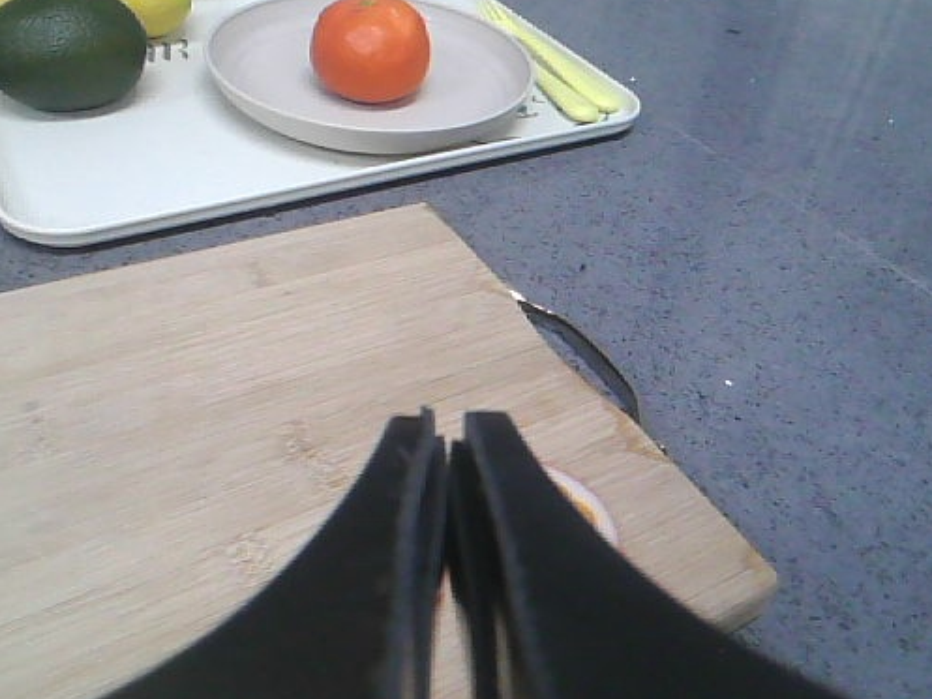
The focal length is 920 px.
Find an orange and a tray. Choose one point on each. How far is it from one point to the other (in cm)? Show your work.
Orange: pixel (368, 47), depth ≈ 52.0 cm
Tray: pixel (165, 160), depth ≈ 48.6 cm
Gap across the image ≈ 12.4 cm
Depth gap = 52.0 - 48.6 = 3.4 cm
Straight-line distance = √(gap across the image² + depth gap²) = √(12.4² + 3.4²) = 12.9 cm
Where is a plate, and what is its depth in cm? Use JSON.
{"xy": [477, 85], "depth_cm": 60.2}
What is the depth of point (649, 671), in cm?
6.4
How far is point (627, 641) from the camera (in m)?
0.068
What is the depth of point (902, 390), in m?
0.406
